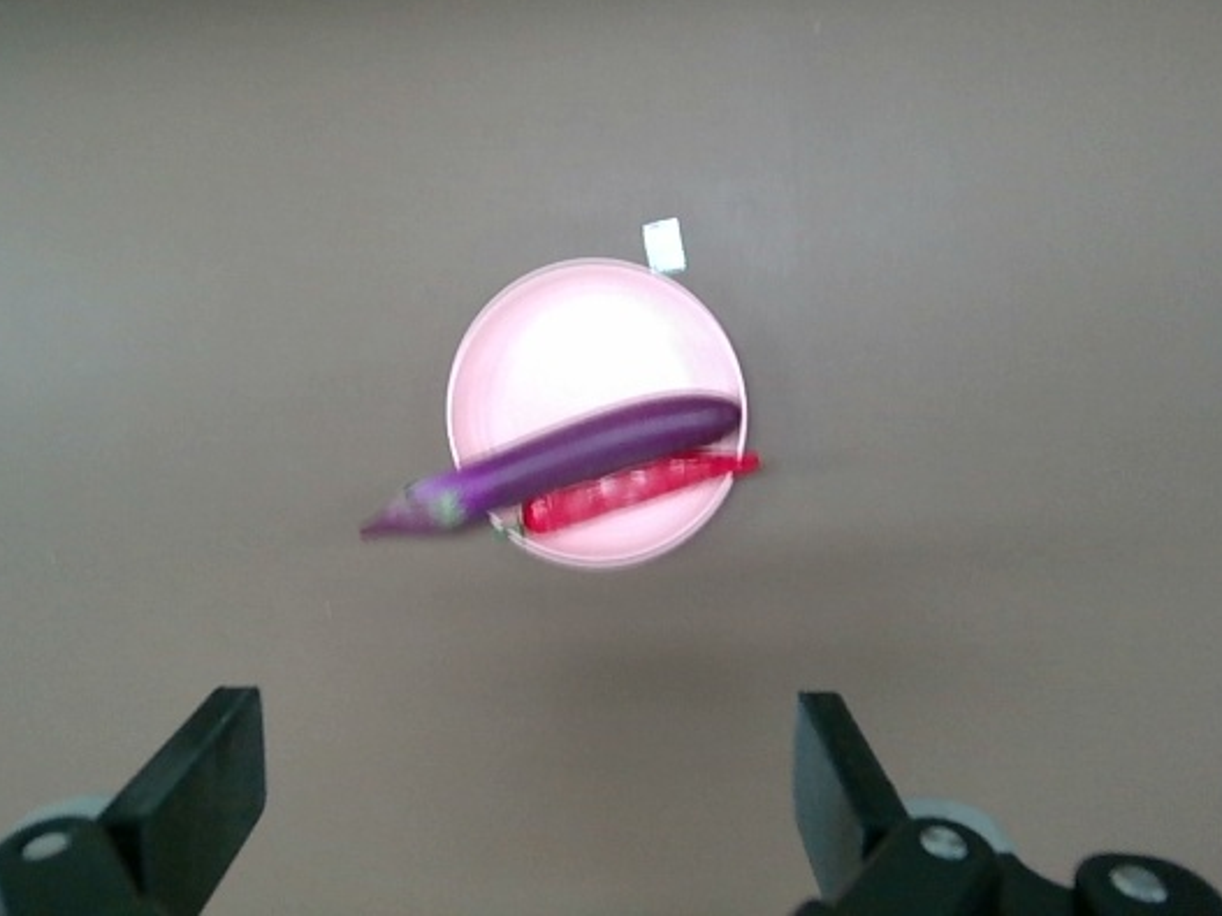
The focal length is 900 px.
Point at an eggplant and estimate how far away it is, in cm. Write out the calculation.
Location: (615, 439)
Edges: (366, 524), (733, 401)
Apparent size = √((733 − 366)² + (524 − 401)²) = 387 px
True size ≈ 25.3 cm
Distance = focal length × true size / apparent size = 900 × 25.3 / 387 = 58.8 cm
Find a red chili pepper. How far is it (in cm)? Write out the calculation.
Location: (590, 499)
Edges: (522, 520), (751, 452)
Apparent size = √((751 − 522)² + (520 − 452)²) = 239 px
True size ≈ 15.6 cm
Distance = focal length × true size / apparent size = 900 × 15.6 / 239 = 58.7 cm
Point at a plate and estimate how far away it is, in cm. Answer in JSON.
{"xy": [578, 337], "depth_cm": 60.7}
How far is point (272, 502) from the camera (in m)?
0.649
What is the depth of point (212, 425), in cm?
65.5
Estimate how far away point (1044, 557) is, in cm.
56.7
